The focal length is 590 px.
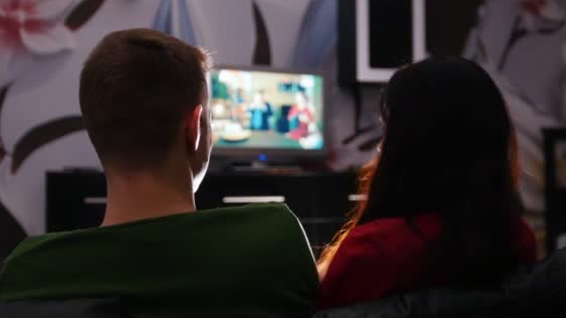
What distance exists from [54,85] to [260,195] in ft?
4.16

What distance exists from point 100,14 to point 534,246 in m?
2.79

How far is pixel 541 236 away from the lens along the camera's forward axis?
156 inches

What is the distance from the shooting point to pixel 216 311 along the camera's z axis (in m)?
0.83

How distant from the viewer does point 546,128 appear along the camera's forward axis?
3918mm

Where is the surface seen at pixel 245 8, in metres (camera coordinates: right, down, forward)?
(-0.22, -0.89, 3.45)

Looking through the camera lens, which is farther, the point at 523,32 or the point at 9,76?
the point at 523,32

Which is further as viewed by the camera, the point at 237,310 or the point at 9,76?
the point at 9,76

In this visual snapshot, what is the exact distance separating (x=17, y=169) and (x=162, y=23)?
111 centimetres

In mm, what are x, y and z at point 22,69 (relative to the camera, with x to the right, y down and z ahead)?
(-1371, -473, 3074)

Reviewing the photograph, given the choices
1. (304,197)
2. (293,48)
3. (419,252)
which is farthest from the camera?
(293,48)

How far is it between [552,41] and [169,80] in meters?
3.71

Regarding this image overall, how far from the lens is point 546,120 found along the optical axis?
13.1ft

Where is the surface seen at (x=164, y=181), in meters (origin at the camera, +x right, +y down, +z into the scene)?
(-0.18, 0.04, 0.91)

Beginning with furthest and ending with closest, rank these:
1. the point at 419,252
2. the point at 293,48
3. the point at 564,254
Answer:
the point at 293,48 > the point at 419,252 > the point at 564,254

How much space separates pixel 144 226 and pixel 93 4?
8.83 ft

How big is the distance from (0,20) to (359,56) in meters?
1.95

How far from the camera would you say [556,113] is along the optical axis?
4.01 meters

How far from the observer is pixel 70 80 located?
3.15 metres

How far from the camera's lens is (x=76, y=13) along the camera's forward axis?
316 cm

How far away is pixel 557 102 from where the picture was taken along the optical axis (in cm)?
400

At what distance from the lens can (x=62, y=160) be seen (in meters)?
3.14

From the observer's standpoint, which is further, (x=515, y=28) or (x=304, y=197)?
(x=515, y=28)
